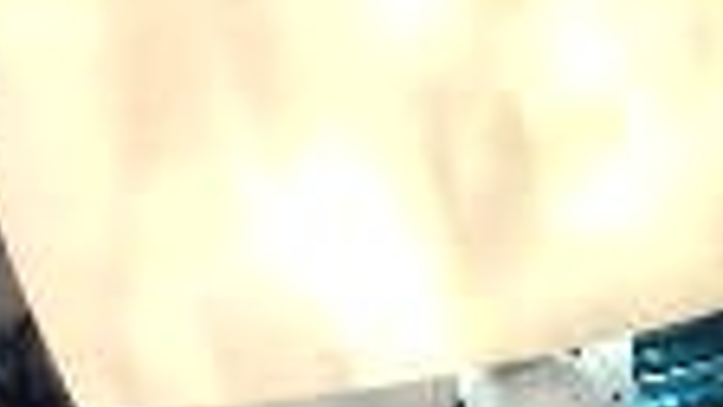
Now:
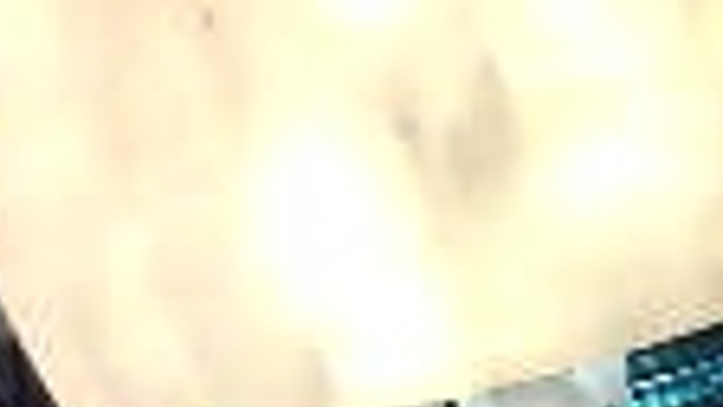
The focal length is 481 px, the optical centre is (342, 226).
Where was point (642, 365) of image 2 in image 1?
[648, 359]
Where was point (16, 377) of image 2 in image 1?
[18, 358]
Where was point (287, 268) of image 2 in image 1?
[300, 234]
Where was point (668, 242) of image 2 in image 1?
[675, 227]
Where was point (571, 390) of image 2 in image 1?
[576, 376]
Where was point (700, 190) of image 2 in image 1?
[708, 176]
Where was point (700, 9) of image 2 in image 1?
[709, 1]
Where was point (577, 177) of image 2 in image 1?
[588, 157]
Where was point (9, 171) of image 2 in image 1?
[36, 130]
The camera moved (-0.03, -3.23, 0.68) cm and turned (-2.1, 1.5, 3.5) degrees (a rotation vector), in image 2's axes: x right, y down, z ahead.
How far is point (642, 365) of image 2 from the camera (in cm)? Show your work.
Match in image 1: (648, 359)
Lens distortion: too large to triangulate
Estimated depth ≈ 34.8 cm
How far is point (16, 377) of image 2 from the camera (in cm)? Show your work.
Match in image 1: (18, 358)
Lens distortion: too large to triangulate
Estimated depth ≈ 142.4 cm
